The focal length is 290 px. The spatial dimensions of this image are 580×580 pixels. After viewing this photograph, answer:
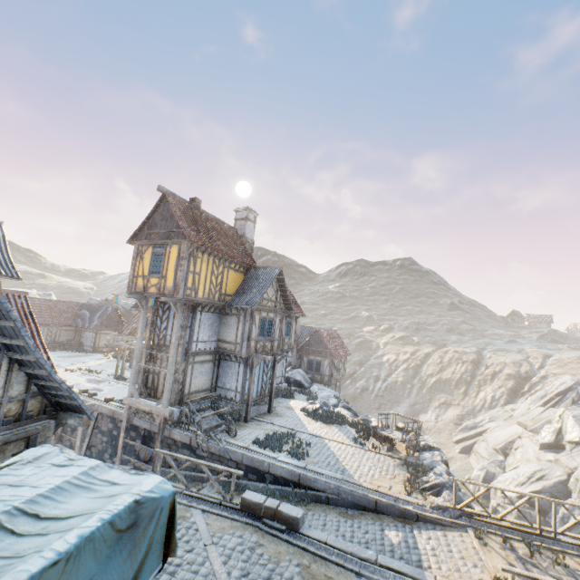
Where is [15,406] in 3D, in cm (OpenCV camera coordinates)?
(-585, 248, 619)

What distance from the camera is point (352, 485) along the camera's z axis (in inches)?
460

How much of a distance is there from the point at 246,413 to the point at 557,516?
26145 mm

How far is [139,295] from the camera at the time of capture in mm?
16797

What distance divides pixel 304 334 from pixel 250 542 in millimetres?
27479

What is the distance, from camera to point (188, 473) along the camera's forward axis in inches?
575

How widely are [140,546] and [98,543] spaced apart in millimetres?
729

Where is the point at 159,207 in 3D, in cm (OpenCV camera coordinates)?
(-755, -478, 1672)

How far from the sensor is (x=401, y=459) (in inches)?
579

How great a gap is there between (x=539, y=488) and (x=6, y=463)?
3534 centimetres

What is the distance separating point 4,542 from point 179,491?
7115mm

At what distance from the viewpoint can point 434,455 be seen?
49.9 ft

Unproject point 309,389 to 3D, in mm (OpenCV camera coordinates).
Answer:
(1841, 9378, 27406)

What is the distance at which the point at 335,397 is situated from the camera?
25000mm

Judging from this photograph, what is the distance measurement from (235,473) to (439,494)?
27.6 feet

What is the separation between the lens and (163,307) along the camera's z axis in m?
17.8

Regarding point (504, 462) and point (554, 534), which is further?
point (504, 462)

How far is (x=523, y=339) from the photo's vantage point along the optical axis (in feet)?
254

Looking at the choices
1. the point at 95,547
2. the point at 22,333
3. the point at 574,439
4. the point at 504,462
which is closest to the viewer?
the point at 95,547

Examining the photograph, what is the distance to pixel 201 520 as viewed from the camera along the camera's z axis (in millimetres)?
8867

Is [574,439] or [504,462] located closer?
[574,439]

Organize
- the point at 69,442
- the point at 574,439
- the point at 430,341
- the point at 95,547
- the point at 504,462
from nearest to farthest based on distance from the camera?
the point at 95,547, the point at 69,442, the point at 574,439, the point at 504,462, the point at 430,341

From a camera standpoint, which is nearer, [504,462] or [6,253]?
[6,253]
